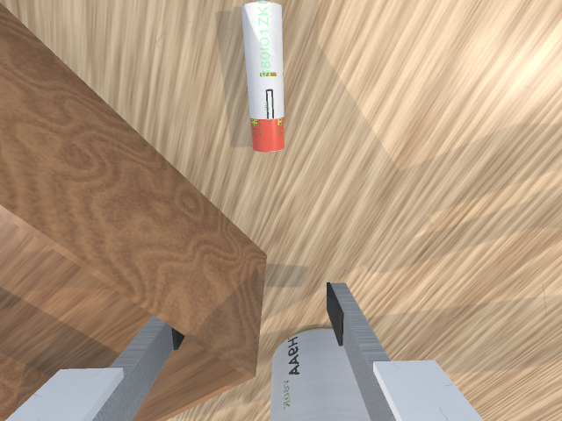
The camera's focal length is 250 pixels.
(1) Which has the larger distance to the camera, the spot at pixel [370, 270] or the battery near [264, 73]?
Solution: the spot at pixel [370, 270]
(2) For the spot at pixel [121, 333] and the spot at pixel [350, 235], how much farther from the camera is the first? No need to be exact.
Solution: roughly 4 cm
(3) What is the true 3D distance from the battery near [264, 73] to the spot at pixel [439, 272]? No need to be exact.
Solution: roughly 15 cm
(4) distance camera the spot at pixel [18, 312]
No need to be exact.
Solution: roughly 17 cm
